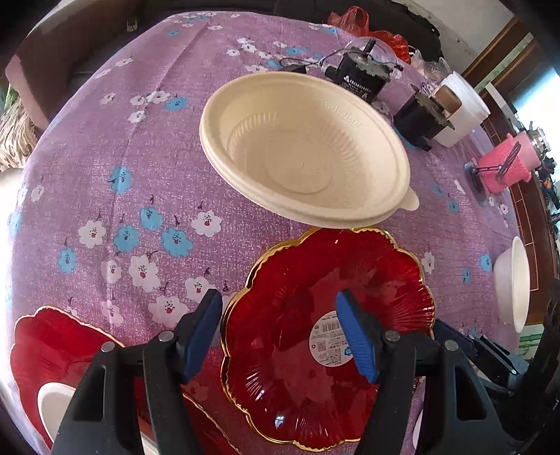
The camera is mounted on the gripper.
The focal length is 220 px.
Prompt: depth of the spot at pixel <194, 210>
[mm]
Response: 143 millimetres.

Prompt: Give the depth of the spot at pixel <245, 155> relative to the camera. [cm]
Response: 15.8 centimetres.

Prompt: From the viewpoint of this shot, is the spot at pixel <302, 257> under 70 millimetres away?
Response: No.

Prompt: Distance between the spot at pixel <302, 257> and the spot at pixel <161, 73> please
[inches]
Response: 10.3 inches.

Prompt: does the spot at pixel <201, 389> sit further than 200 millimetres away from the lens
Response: No.

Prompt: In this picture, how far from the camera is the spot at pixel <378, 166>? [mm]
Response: 147 millimetres.

